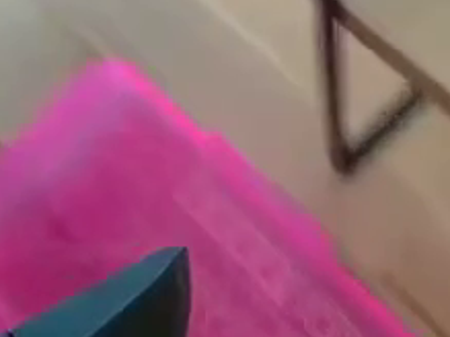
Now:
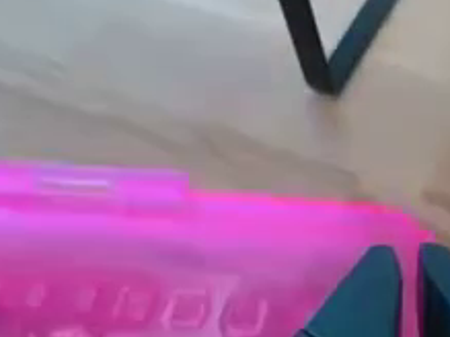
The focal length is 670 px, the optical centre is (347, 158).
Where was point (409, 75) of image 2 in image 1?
[400, 182]
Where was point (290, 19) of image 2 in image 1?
[332, 142]
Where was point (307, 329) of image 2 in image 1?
on the gripper
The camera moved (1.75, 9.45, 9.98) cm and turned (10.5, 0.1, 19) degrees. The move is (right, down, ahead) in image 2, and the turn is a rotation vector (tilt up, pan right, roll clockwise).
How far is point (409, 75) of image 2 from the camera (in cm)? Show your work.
Same point in image 1: (400, 182)
Lens distortion: small
Without the rotation = (400, 182) rotated by (-10.5, -0.1, -19) degrees = (425, 286)
Disparity in y = 286 - 75 = 211 px
Pixels from centre = 286 - 158 = 128 px
Depth = (focal length × move down - pixels from centre × move ahead) / disparity = (670 × 9.45 - 128 × 9.98) / 211 = (6331.5 - 1277.44) / 211 = 5054.06 / 211 = 24.0 cm
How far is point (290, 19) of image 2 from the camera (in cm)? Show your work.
Same point in image 1: (332, 142)
Lens distortion: small
Without the rotation = (332, 142) rotated by (-10.5, -0.1, -19) degrees = (347, 270)
Disparity in y = 270 - 19 = 251 px
Pixels from centre = 270 - 158 = 112 px
Depth = (focal length × move down - pixels from centre × move ahead) / disparity = (670 × 9.45 - 112 × 9.98) / 251 = (6331.5 - 1117.76) / 251 = 5213.74 / 251 = 20.8 cm
